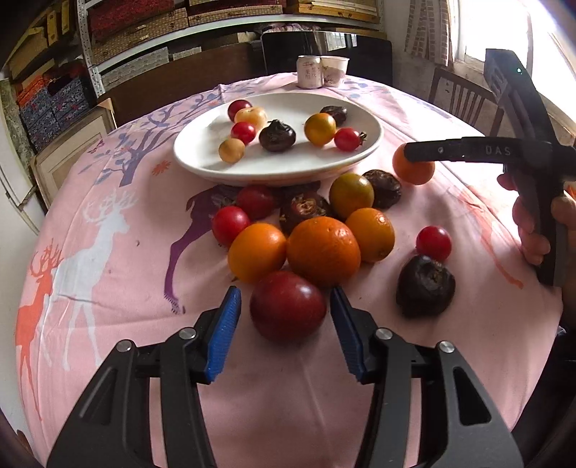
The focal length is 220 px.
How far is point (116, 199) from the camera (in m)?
0.23
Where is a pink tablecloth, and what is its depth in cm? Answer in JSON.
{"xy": [108, 259], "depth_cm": 16.8}
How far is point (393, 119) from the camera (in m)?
0.32
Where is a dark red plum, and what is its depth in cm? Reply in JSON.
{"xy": [288, 305], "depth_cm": 10.3}
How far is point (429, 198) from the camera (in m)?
0.19
